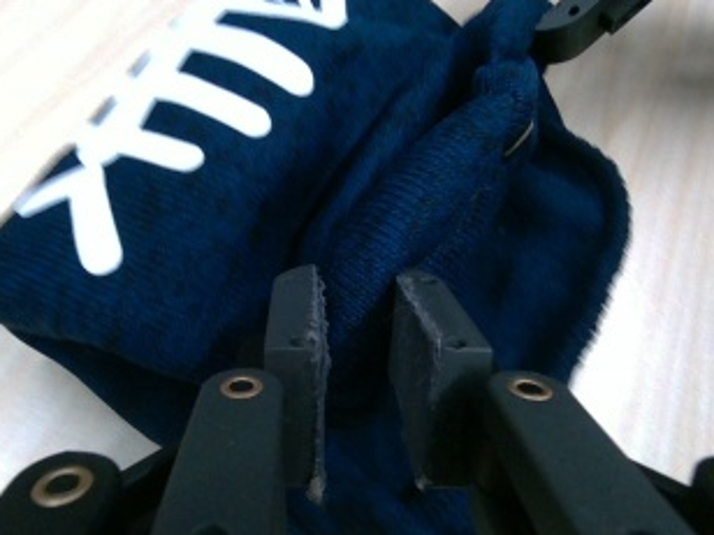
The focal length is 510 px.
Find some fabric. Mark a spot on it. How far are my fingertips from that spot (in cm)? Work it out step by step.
Where the fingertips would meet: at (353, 311), depth: about 11.4 cm
Fabric: at (337, 135), depth: about 13.4 cm
Forward = object depth - fingertip depth = 13.4 - 11.4 = 2.0 cm
Right of the fingertips: about -0.3 cm
Down from the fingertips: about -4.5 cm
Total distance = sqrt(forward^2 + right^2 + down^2) = sqrt(2.0^2 + (-0.3)^2 + (-4.5)^2) = 4.9 cm
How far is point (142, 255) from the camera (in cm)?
11.7
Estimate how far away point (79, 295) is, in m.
0.10
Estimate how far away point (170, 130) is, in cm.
12.0
